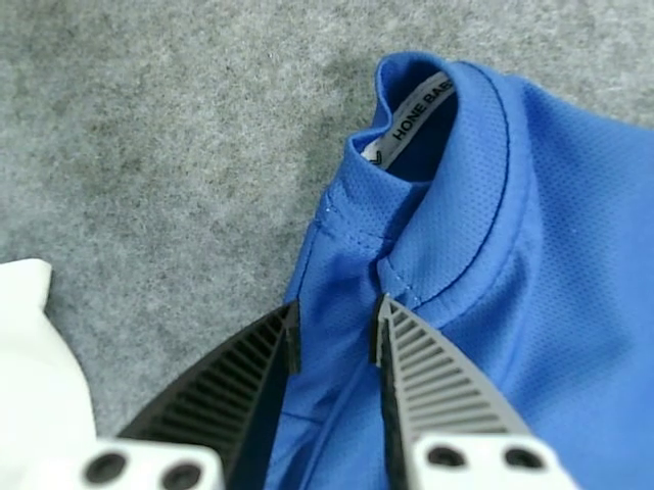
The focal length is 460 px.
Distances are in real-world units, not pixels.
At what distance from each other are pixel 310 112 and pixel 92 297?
0.090 m

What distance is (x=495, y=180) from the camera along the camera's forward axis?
119 mm

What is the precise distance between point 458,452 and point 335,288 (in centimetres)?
6.6

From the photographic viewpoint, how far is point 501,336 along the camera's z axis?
0.123m

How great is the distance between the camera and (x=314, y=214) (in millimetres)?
138

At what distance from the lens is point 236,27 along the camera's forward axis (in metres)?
0.144

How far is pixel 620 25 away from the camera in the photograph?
13.7 cm

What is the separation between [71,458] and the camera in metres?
0.072

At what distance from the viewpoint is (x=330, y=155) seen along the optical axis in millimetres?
144

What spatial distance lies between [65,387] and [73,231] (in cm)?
4.8

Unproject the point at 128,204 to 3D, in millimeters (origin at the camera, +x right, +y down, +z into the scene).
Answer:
(-60, -11, 146)

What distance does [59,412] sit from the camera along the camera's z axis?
5.51 inches

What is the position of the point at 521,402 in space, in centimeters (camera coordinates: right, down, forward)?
(5.4, 4.4, 12.5)

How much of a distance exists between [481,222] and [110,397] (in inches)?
4.79
